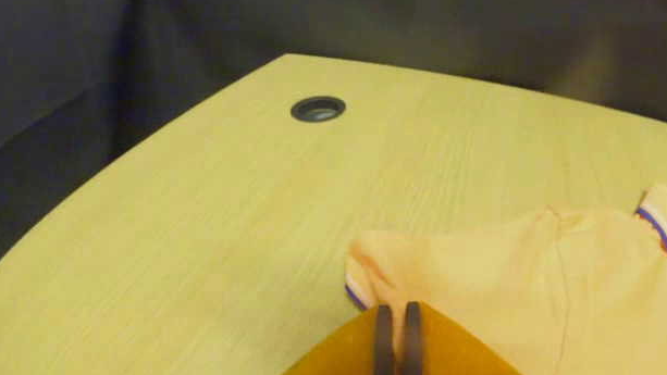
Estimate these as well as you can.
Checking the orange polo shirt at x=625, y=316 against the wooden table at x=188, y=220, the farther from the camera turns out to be the wooden table.
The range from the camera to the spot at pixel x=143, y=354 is 0.165 m.
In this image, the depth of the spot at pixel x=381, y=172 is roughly 0.283 m.
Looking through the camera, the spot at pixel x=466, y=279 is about 0.181 m away.
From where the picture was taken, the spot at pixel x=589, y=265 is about 0.173 m away.
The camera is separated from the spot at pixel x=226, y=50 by 0.605 m.
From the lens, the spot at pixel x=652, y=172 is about 0.239 m away.
